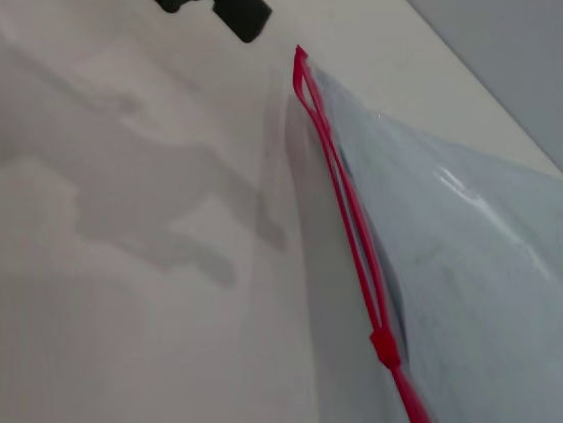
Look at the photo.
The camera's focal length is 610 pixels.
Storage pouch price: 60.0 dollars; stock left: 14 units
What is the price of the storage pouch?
60.0 dollars

Tell me how far into the scene the spot located at (350, 213) sits, measured from the camera. I need it in metres. Reply in plain English.
The spot located at (350, 213) appears at a camera distance of 0.346 m.

is the surface at (205, 369) closer than 0.6 m to the camera
Write 1 for yes and 0 for no.
1

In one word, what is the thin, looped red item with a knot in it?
Cord

what's the real distance the spot located at (350, 213) to the surface at (141, 17)
I need it in metres. Reply in plain English.
The distance from the spot located at (350, 213) to the surface at (141, 17) is 0.167 m.

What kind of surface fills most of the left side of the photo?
A plain, pale surface

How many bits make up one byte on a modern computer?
Eight bits

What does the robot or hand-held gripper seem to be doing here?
It seems to be reaching toward the red cord on a translucent bag.

